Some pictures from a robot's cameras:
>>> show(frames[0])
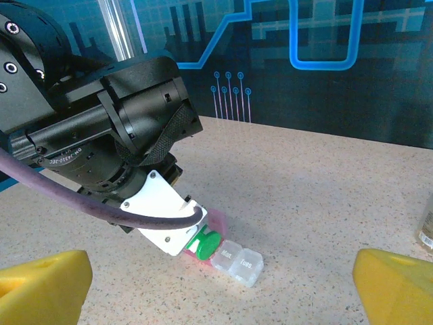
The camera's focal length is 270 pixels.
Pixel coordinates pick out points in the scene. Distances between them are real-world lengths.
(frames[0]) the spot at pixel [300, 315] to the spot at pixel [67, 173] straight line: 11 in.
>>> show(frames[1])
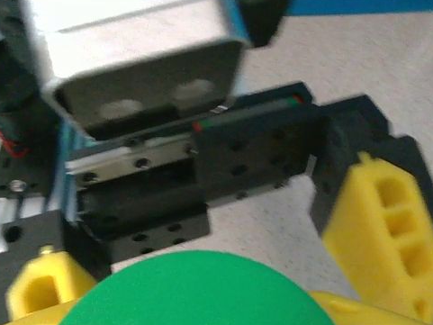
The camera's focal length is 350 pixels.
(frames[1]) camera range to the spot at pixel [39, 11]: 3 in.
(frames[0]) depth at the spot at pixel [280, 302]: 12 in.
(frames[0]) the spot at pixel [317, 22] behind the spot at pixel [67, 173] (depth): 12 in.
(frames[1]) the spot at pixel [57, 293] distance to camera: 4 in.
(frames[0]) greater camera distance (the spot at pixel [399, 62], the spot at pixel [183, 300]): The spot at pixel [399, 62].
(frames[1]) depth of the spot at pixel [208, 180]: 6 in.
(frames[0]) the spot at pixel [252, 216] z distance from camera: 16 in.
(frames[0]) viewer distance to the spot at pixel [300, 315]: 11 in.
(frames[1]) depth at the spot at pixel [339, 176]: 5 in.
